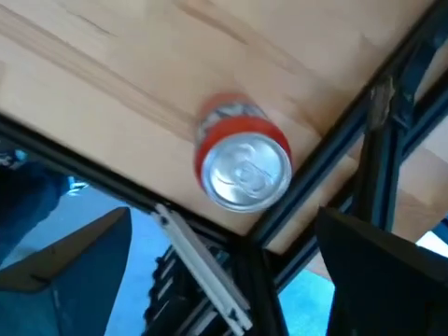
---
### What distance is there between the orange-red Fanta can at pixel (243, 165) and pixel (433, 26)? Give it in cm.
Approx. 21.1 cm

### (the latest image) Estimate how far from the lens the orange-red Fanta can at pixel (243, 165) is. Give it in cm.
Approx. 19.1 cm

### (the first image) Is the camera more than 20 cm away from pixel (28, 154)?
Yes

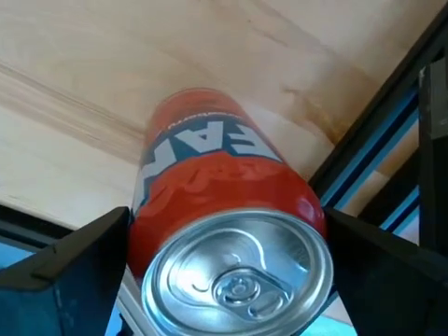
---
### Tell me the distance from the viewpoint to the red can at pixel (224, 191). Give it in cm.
Approx. 8.7 cm

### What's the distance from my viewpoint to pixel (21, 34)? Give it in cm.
Approx. 15.3 cm

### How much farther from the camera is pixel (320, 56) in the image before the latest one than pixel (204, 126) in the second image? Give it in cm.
16.3 cm

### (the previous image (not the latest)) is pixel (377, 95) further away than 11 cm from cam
Yes

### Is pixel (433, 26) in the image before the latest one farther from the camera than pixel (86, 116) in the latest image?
Yes

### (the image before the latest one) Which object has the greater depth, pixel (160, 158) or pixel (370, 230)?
Pixel (160, 158)

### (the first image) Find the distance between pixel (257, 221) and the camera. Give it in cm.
Approx. 35.2 cm

